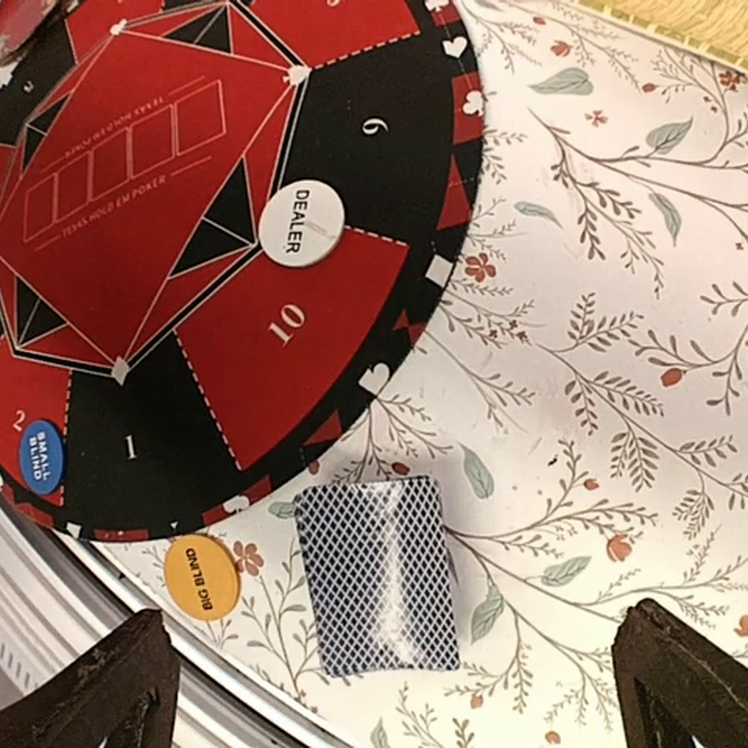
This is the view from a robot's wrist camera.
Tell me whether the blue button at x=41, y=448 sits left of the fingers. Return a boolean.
true
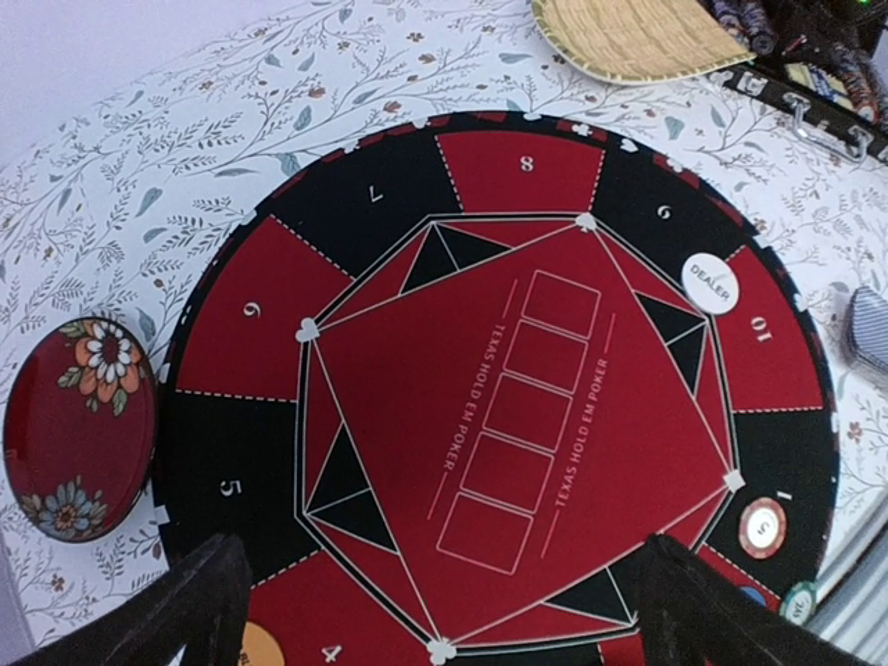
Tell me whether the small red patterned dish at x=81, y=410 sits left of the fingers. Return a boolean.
true
